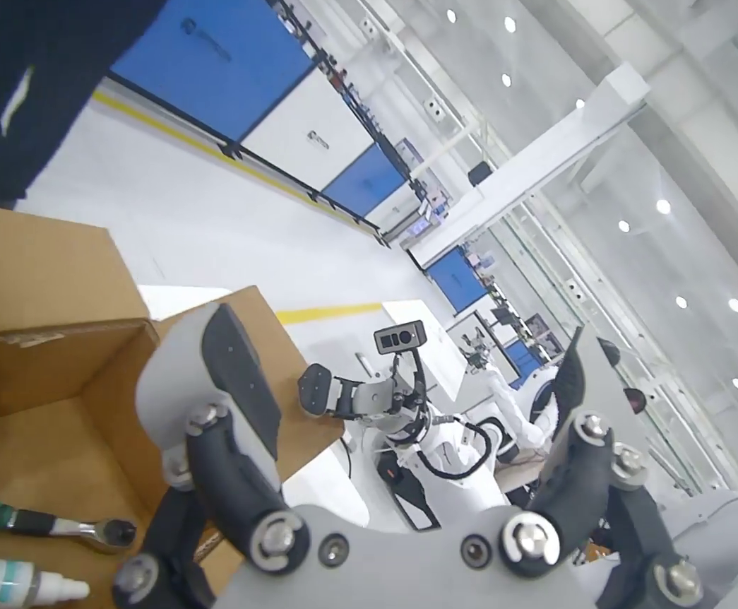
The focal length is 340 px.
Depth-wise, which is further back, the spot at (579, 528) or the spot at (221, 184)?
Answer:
The spot at (221, 184) is farther.
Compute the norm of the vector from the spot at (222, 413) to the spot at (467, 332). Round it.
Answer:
roughly 303 centimetres
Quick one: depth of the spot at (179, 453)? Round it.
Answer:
Looks like 8 centimetres.
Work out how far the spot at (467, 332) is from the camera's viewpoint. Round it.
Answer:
That's 296 centimetres.
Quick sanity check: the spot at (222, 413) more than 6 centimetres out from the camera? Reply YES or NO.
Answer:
YES
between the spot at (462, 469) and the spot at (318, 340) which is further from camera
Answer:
The spot at (318, 340), by depth.
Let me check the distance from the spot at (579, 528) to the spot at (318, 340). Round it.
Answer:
Best guess: 233 centimetres.
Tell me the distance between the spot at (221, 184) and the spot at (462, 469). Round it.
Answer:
About 263 centimetres, straight-line.
